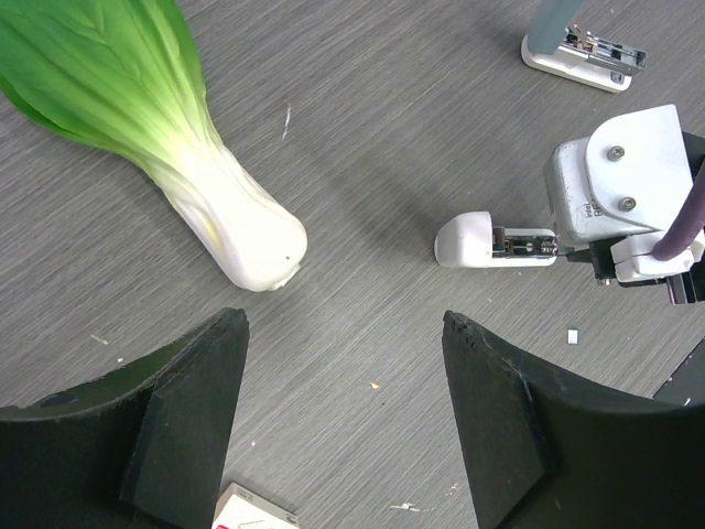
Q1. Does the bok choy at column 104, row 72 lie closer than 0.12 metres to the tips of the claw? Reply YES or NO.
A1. NO

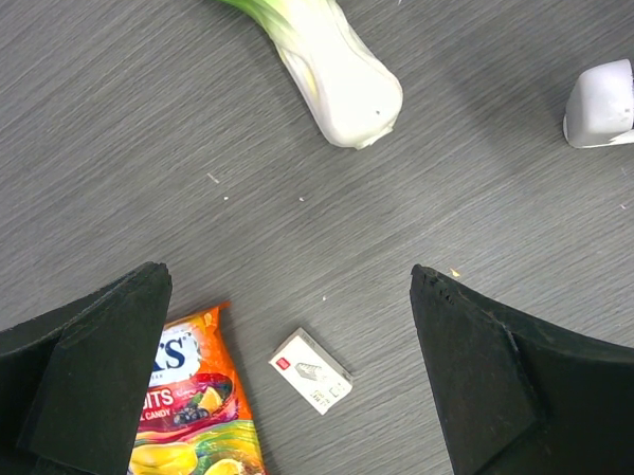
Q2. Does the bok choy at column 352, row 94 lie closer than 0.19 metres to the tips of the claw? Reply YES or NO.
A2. YES

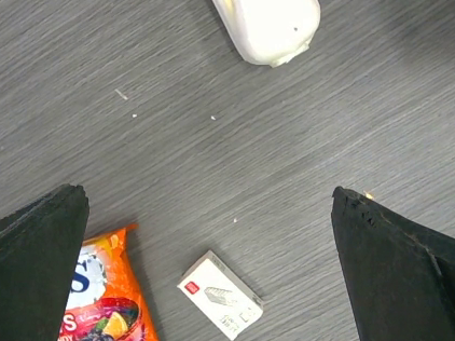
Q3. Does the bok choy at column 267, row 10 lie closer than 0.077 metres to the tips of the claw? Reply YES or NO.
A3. NO

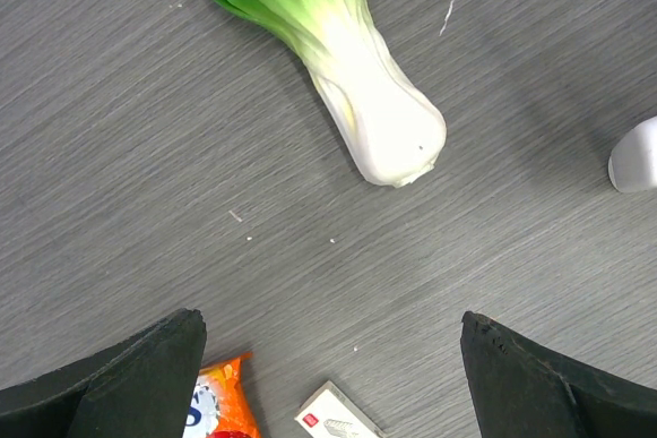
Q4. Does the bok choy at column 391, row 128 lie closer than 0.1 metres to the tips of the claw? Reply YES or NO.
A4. NO

